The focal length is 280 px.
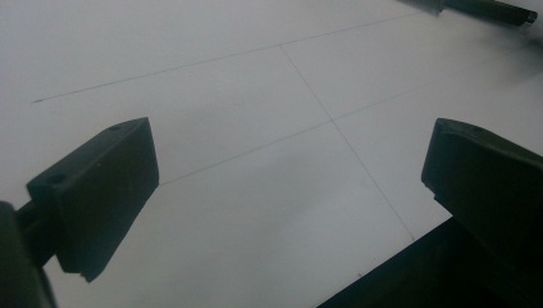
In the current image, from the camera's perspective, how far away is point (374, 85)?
0.259 metres

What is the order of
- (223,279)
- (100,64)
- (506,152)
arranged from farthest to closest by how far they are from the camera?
(100,64) → (223,279) → (506,152)

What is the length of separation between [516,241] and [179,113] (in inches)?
7.74

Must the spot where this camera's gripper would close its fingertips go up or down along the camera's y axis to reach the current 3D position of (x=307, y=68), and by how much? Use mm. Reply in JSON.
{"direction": "up", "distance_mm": 73}

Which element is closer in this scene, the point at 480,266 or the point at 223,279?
the point at 223,279

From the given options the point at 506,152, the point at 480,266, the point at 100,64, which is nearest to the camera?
the point at 506,152

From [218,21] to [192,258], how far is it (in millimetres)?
212

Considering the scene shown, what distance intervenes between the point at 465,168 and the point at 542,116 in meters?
0.307

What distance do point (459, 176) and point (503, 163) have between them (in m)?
0.014

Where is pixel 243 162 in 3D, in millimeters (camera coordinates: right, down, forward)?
(-20, 6, 197)

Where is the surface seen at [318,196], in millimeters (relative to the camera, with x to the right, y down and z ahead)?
(33, 30, 195)

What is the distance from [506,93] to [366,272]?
0.259 metres

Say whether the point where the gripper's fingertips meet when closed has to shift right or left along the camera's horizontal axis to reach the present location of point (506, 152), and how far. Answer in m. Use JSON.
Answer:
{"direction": "right", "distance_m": 0.052}

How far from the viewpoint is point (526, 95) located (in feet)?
0.964

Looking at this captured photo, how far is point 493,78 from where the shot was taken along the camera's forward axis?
29.7cm

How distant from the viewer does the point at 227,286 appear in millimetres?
158

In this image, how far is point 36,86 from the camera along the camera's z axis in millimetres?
195

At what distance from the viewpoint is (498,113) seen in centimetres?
27.3

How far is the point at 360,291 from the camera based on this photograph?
170mm

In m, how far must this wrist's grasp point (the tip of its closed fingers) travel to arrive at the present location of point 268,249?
0.091

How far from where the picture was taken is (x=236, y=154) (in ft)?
0.654

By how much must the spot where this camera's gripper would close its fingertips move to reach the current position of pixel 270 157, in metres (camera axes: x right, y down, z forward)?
(-0.005, 0.007, 0.096)

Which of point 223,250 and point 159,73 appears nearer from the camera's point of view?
point 223,250

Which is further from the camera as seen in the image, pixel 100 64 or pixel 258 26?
pixel 258 26

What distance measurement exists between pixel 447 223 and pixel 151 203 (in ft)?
0.685

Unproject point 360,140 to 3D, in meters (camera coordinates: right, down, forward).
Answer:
(0.072, -0.011, 0.226)

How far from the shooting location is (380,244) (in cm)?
18.8
